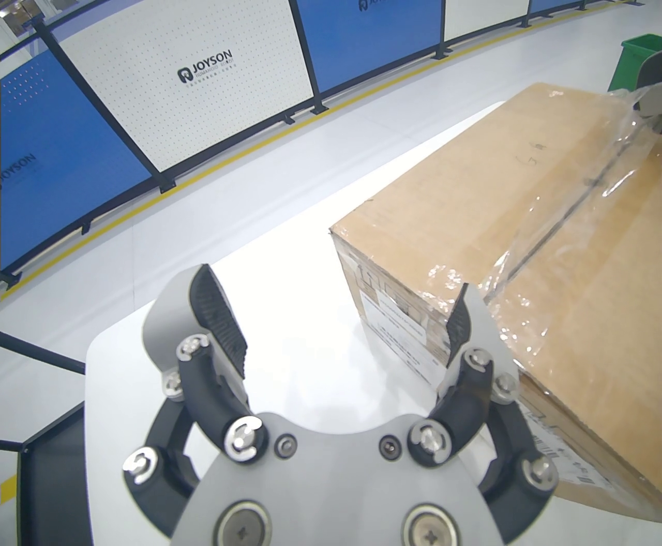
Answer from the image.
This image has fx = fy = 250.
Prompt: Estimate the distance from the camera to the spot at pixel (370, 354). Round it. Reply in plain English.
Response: Around 0.3 m.

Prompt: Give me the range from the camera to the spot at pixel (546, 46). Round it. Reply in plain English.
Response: Around 2.2 m.

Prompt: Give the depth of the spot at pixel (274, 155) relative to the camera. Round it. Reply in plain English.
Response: Around 1.9 m.

